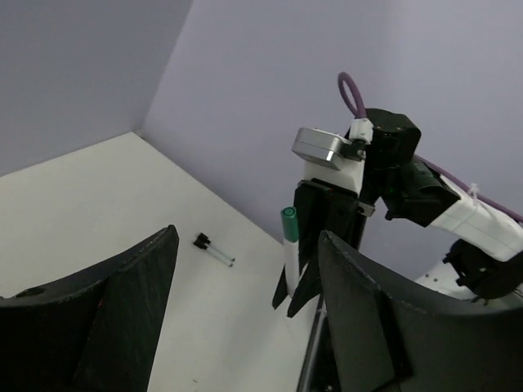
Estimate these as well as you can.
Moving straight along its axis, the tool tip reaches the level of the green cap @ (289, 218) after 6.3 centimetres.
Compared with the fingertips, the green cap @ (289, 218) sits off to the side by 2.7 centimetres to the right.
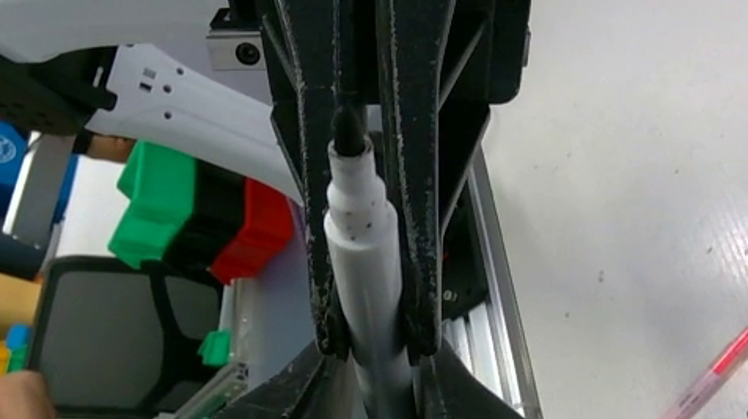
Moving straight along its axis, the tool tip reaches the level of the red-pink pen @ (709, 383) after 10.0 centimetres.
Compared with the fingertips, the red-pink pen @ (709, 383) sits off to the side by 19.0 centimetres to the right.
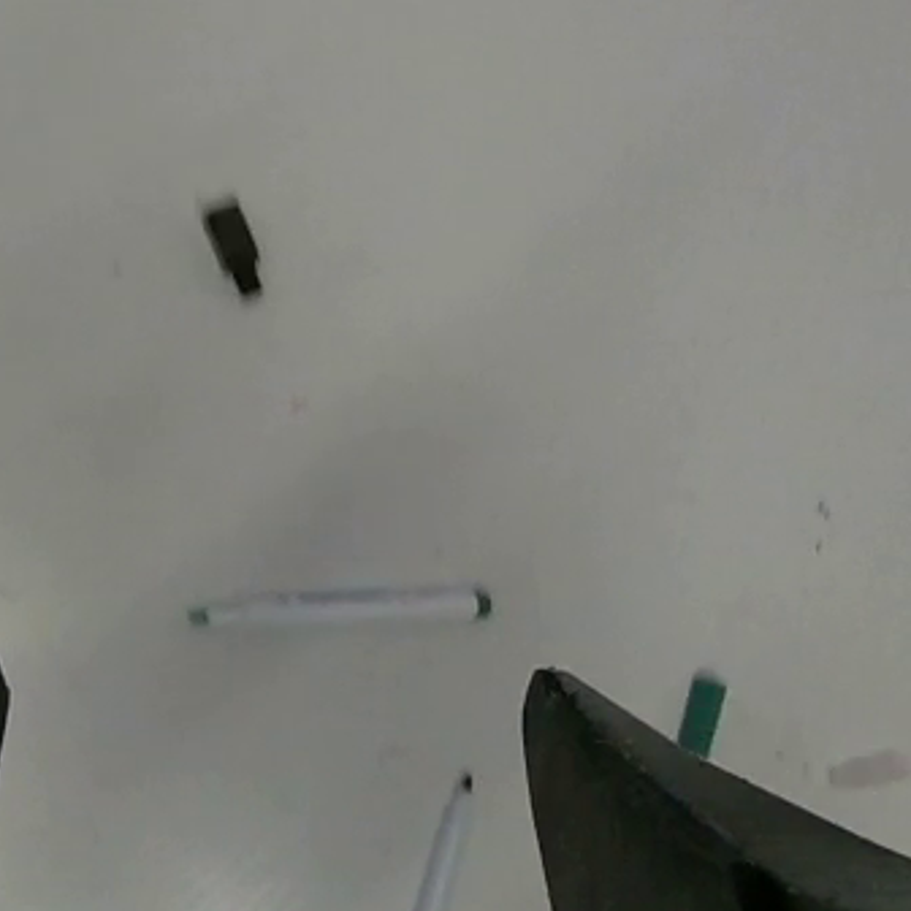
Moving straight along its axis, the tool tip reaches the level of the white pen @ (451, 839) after 9.1 centimetres.
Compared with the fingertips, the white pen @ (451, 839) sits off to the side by 5.9 centimetres to the right.
